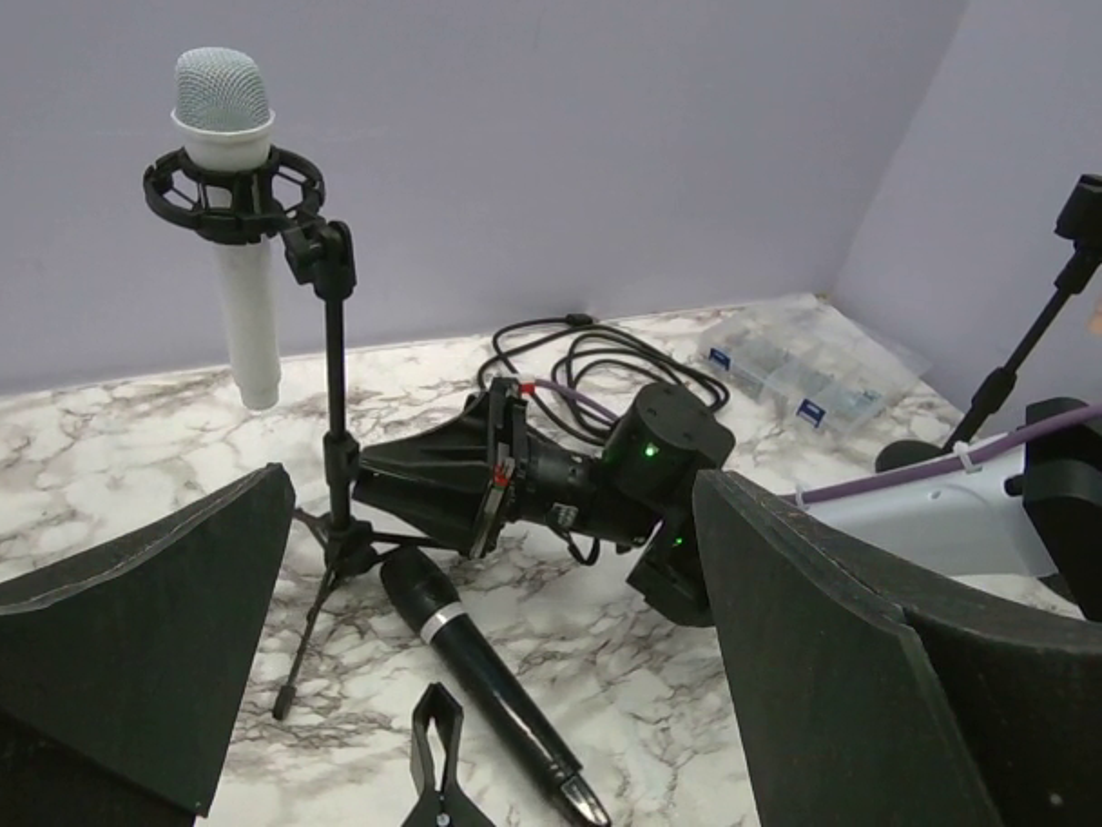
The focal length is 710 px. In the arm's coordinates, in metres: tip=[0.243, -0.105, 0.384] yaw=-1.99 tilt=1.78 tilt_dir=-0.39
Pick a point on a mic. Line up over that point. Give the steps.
Mic: pixel (423, 595)
Going straight down, the gripper lands at: (444, 791)
Gap right in the image ≈ -0.021 m
Gap up in the image ≈ 0.207 m
Image right, in the arm's axes = (cos(yaw), sin(yaw)) = (cos(-1.99), sin(-1.99)) = (-0.407, -0.913)
Image up, in the arm's axes = (-sin(yaw), cos(yaw)) = (0.913, -0.407)
Move = gap right × image right + gap up × image up = -0.021 × (-0.407, -0.913) + 0.207 × (0.913, -0.407) = (0.198, -0.065) m
Goal = tip + move = (0.243, -0.105) + (0.198, -0.065) = (0.441, -0.170) m
Length of the move = √(0.198² + (-0.065)²) = 0.208 m
Lined up before the move (within 0.02 m)? 0.208 ≥ 0.02, so no
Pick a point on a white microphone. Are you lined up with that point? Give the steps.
White microphone: pixel (222, 115)
Going straight down, the gripper lands at: (444, 791)
Gap right in the image ≈ -0.143 m
Gap up in the image ≈ 0.254 m
Image right, in the arm's axes = (cos(yaw), sin(yaw)) = (cos(-1.99), sin(-1.99)) = (-0.407, -0.913)
Image up, in the arm's axes = (-sin(yaw), cos(yaw)) = (0.913, -0.407)
Move = gap right × image right + gap up × image up = -0.143 × (-0.407, -0.913) + 0.254 × (0.913, -0.407) = (0.290, 0.027) m
Goal = tip + move = (0.243, -0.105) + (0.290, 0.027) = (0.533, -0.078) m
Length of the move = √(0.290² + 0.027²) = 0.291 m
Lined up (within 0.02 m)? 0.291 ≥ 0.02, so no
